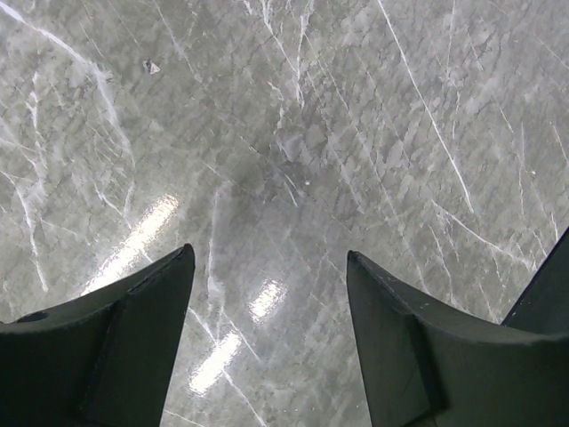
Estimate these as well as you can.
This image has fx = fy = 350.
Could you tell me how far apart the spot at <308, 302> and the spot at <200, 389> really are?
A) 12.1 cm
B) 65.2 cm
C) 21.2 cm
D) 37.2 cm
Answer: A)
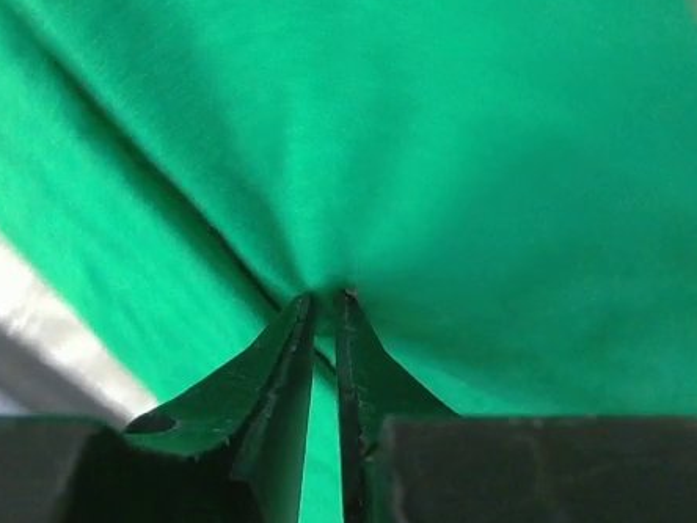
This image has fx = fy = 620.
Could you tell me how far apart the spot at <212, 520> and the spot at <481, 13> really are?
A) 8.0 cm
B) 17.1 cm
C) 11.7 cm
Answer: A)
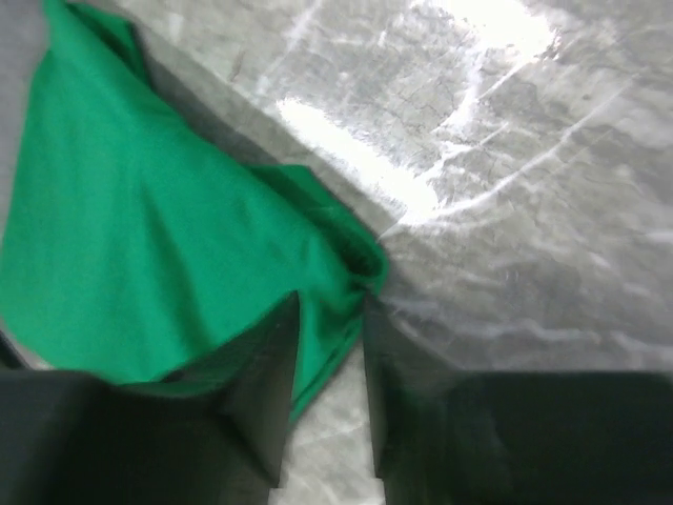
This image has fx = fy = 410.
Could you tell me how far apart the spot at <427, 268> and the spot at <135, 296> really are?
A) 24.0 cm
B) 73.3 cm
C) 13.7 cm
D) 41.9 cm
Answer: C)
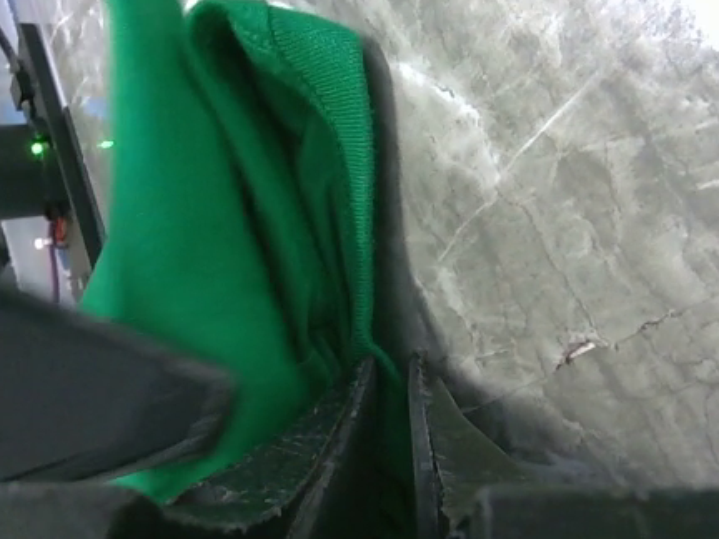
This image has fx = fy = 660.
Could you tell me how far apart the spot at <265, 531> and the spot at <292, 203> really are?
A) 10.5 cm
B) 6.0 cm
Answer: A)
